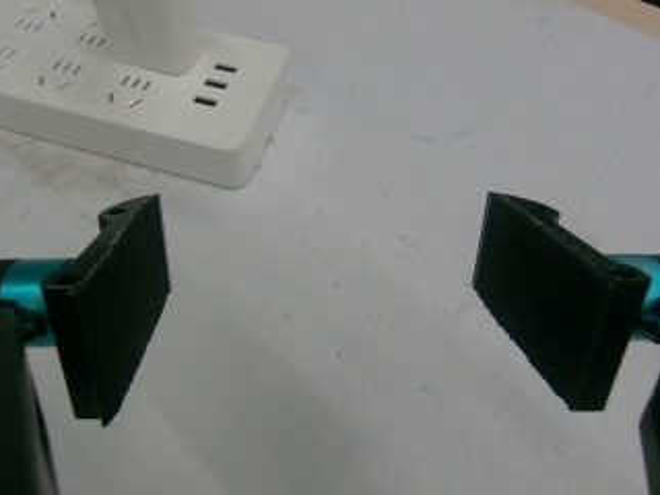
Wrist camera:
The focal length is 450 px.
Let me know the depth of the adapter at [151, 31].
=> around 21.5 centimeters
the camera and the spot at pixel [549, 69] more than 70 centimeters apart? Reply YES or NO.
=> NO
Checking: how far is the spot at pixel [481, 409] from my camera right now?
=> around 18.8 centimeters
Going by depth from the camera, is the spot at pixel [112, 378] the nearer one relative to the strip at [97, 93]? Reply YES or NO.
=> YES
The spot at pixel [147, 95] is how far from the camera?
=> around 22.4 centimeters
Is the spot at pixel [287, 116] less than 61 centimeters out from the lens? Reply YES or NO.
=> YES
